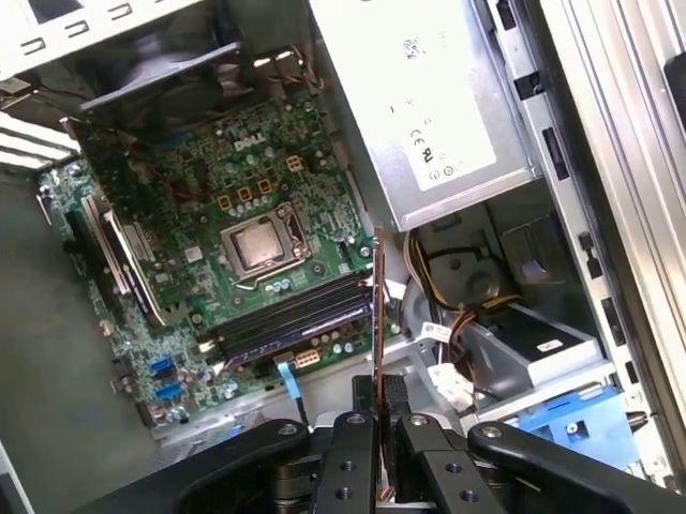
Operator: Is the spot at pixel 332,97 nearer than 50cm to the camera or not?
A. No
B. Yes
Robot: B. Yes
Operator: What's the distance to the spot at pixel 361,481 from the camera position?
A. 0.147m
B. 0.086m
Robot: B. 0.086m
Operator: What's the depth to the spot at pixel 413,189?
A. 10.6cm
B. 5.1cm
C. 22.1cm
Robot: C. 22.1cm
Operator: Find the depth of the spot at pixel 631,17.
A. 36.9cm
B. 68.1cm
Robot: A. 36.9cm
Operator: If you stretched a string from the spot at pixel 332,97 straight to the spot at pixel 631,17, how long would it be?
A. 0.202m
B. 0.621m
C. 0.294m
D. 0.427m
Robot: C. 0.294m
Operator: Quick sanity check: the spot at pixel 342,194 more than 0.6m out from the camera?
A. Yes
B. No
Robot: B. No
